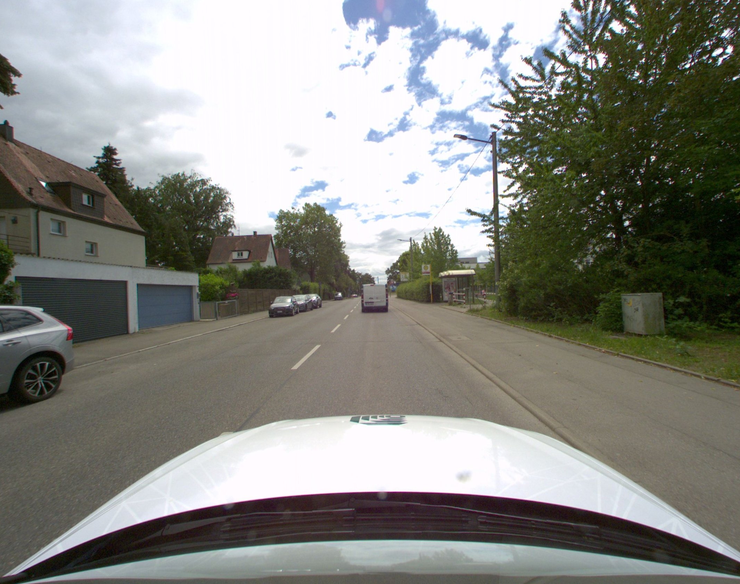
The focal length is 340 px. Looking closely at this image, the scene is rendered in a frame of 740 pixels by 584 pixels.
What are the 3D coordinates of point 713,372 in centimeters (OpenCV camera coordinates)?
(519, 120, 507)

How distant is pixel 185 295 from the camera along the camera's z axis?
67.0ft

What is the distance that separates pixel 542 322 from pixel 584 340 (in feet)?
12.7

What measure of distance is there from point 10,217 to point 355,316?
1925 centimetres

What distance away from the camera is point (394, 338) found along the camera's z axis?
10520 millimetres

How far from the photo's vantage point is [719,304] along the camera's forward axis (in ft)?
29.8

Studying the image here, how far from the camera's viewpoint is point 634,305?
342 inches

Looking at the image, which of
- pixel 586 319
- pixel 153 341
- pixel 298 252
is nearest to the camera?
pixel 586 319

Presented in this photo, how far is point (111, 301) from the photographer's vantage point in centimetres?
1428

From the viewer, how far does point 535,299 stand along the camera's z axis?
1224 cm

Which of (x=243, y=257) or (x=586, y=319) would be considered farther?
(x=243, y=257)

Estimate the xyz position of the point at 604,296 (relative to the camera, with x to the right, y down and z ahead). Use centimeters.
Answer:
(656, 12, 936)

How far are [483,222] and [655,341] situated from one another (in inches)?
316

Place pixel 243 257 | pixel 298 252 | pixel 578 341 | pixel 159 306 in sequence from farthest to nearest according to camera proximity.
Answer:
1. pixel 298 252
2. pixel 243 257
3. pixel 159 306
4. pixel 578 341

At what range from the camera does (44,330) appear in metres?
5.89

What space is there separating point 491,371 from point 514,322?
7.27m

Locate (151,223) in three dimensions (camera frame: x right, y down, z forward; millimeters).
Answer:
(-27869, -8712, 43302)

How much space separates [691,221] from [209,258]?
190 ft

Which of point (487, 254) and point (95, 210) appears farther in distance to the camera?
point (487, 254)

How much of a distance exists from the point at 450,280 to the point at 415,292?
874 centimetres

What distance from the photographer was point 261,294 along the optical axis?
30687mm

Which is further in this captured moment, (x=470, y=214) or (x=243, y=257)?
(x=243, y=257)

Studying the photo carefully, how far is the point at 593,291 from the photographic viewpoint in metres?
10.8
